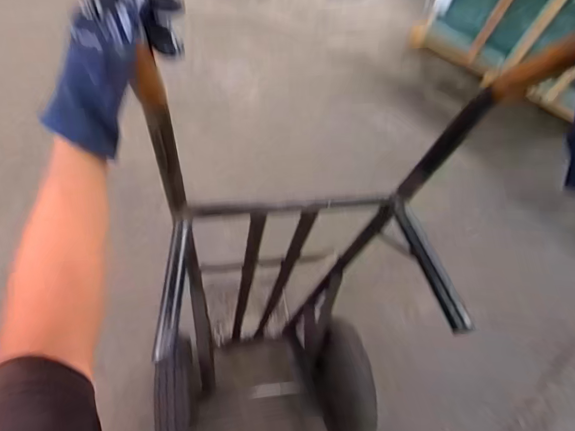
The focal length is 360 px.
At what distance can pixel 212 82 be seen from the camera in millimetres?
2141

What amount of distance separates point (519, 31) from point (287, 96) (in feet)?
4.274

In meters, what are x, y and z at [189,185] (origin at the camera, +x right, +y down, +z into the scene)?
(-0.478, -0.146, 1.694)

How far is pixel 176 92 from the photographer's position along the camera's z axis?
6.832ft

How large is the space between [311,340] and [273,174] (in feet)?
3.118

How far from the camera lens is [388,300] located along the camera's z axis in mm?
1565

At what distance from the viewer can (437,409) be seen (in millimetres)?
1378

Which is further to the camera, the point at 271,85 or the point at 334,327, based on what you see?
the point at 271,85

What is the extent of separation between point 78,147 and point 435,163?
1.791 ft

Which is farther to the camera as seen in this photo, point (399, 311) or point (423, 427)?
point (399, 311)

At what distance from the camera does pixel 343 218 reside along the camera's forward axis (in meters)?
1.708

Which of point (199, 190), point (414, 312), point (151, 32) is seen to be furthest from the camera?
point (199, 190)

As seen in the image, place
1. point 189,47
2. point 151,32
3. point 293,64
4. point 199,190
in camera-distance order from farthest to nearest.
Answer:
point 293,64 > point 189,47 > point 199,190 > point 151,32

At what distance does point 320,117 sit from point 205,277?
1352 mm

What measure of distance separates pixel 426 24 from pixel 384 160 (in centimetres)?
99.4

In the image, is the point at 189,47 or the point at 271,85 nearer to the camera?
the point at 189,47

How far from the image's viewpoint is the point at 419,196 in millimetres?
2150

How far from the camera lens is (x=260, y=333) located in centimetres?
142.4

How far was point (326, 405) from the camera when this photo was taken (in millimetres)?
1202

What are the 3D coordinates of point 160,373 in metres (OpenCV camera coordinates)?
(-0.352, 0.433, 0.970)

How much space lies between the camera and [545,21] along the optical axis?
83.35 inches

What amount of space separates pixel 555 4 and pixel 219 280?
223.0cm

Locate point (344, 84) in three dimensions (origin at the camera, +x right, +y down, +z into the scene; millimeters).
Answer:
(333, -794, 2217)
